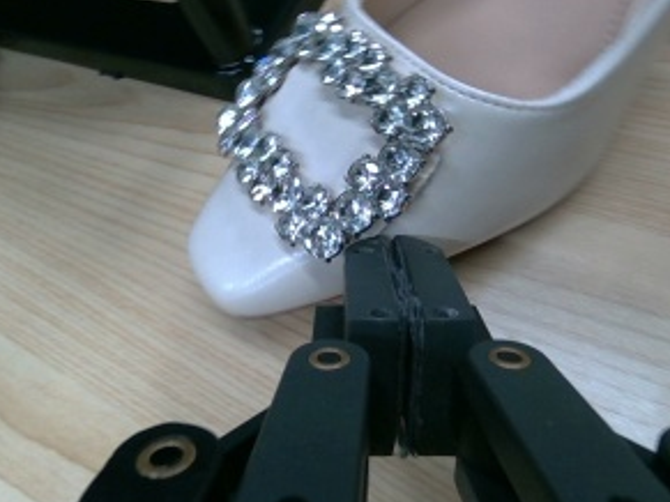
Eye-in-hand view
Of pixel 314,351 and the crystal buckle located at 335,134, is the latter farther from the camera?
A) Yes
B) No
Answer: A) Yes
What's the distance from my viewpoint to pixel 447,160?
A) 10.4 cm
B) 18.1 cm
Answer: A) 10.4 cm
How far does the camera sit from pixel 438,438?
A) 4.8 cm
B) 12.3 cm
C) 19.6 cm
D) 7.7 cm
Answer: D) 7.7 cm
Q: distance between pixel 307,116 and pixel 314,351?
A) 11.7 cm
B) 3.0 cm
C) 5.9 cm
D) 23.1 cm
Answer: C) 5.9 cm
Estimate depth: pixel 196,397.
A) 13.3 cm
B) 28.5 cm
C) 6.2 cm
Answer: A) 13.3 cm
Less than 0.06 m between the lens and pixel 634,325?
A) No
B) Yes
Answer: A) No
